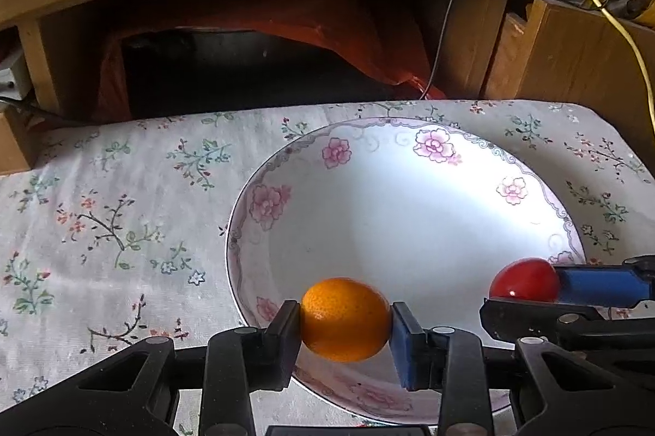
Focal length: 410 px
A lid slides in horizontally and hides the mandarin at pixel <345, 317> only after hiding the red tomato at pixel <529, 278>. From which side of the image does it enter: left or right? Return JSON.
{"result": "right"}

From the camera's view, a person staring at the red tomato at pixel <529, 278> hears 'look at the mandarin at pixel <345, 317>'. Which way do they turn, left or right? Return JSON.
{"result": "left"}

